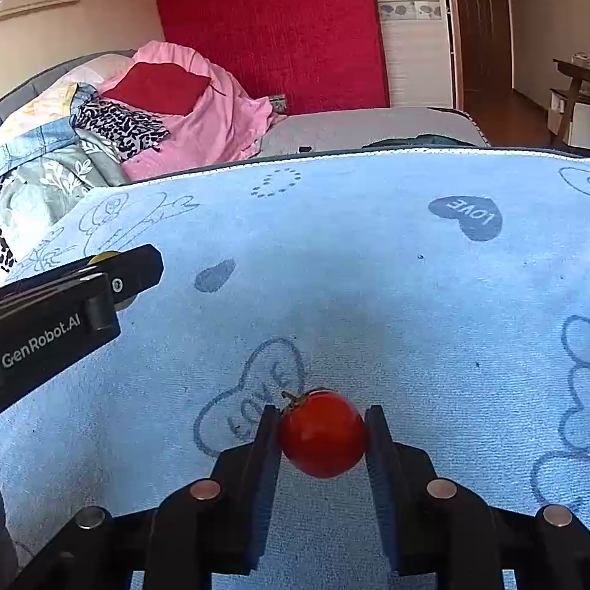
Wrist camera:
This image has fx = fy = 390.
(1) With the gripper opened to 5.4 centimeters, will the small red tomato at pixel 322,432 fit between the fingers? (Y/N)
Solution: Y
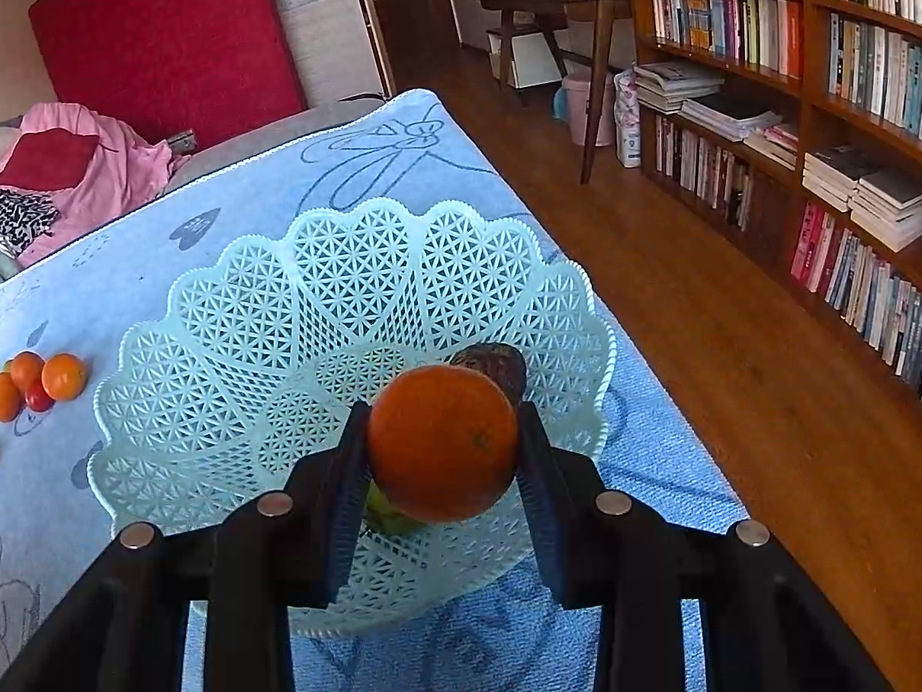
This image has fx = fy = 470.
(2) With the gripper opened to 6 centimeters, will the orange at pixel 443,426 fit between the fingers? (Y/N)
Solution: Y
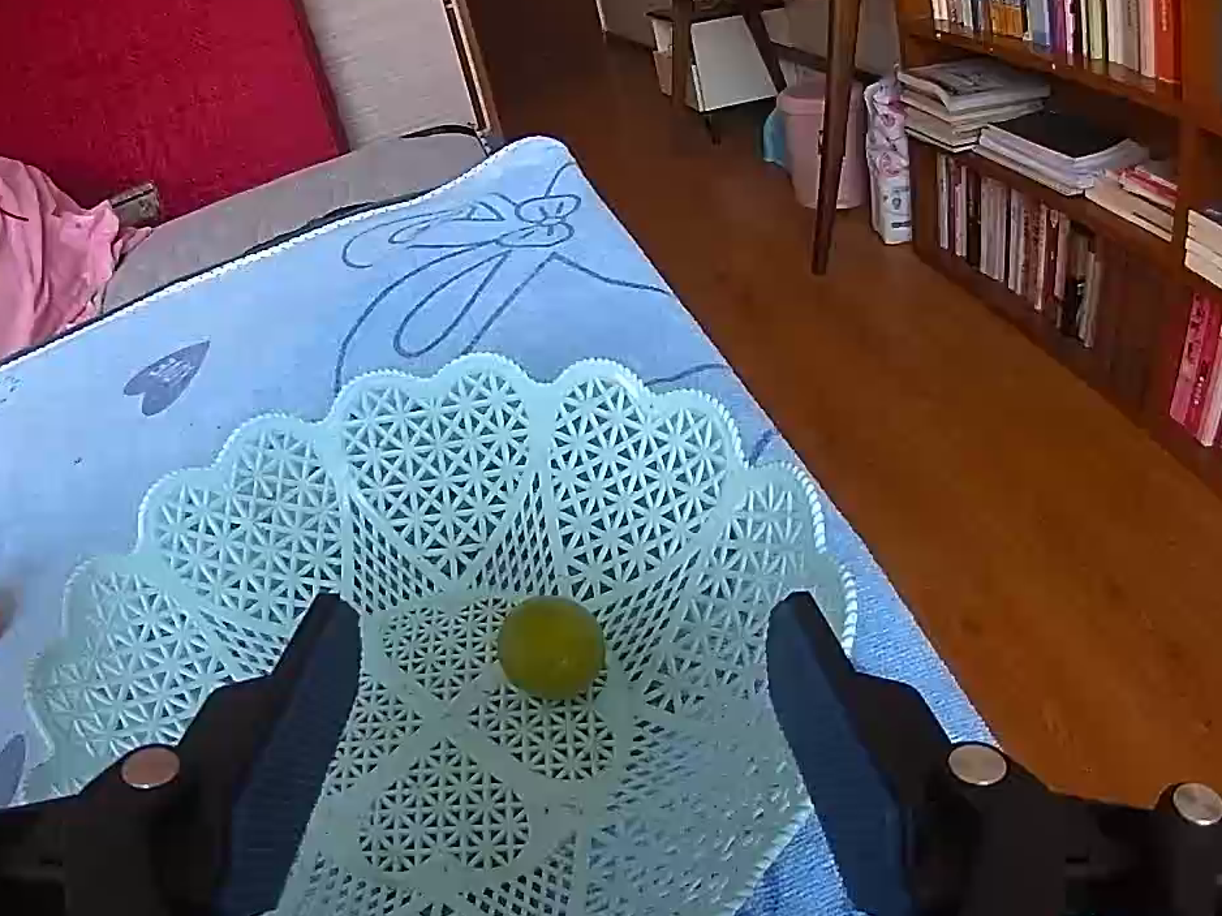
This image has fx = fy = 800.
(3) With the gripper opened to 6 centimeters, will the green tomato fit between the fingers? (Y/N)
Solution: Y
